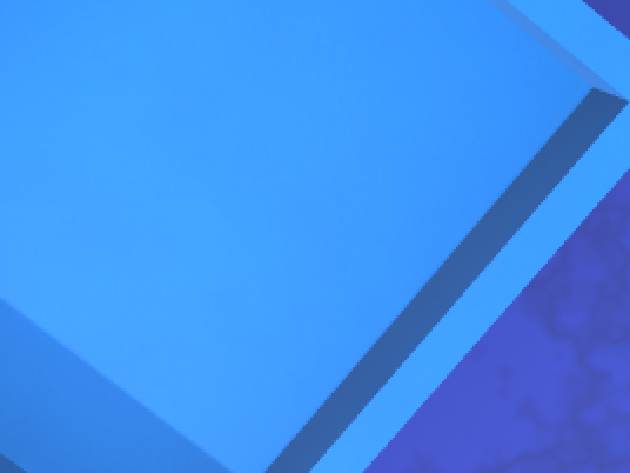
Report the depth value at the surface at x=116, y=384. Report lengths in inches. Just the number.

9.7

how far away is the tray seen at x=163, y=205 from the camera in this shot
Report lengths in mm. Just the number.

238

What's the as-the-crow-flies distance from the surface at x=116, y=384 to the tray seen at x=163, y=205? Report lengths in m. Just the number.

0.037

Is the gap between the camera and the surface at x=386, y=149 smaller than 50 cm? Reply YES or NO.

YES

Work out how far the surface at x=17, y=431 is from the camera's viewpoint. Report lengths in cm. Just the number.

24.7

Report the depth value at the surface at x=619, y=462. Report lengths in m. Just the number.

0.255

